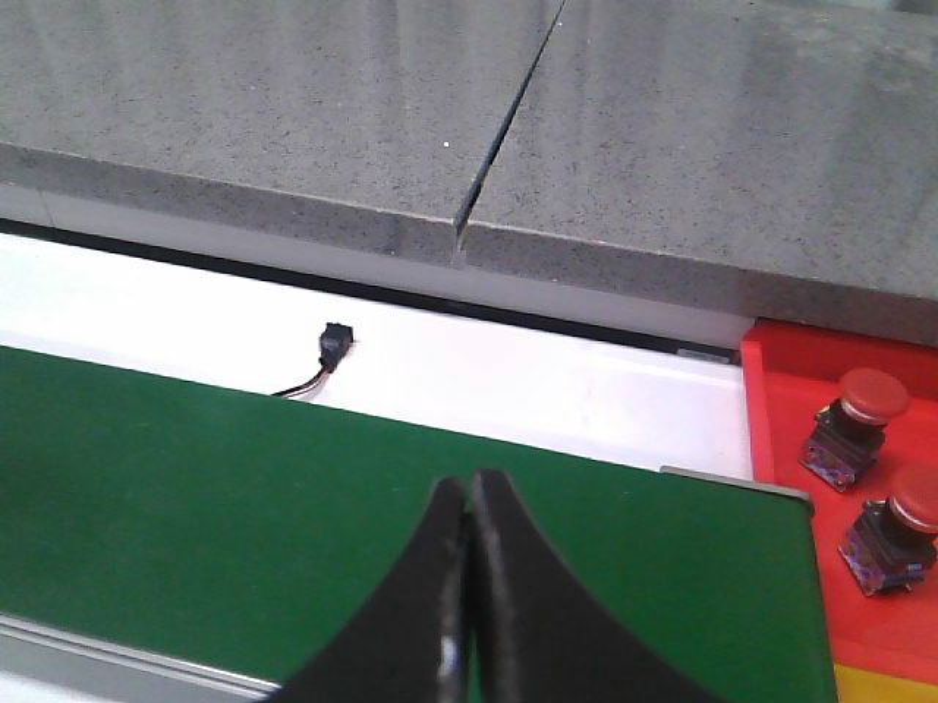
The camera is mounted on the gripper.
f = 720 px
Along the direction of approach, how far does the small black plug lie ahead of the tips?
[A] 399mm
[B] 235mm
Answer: A
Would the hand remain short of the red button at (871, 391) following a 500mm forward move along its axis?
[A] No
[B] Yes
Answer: A
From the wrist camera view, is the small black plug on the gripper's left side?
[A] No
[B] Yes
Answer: B
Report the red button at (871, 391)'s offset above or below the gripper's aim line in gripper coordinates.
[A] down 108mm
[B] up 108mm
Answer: A
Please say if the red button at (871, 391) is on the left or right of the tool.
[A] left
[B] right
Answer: B
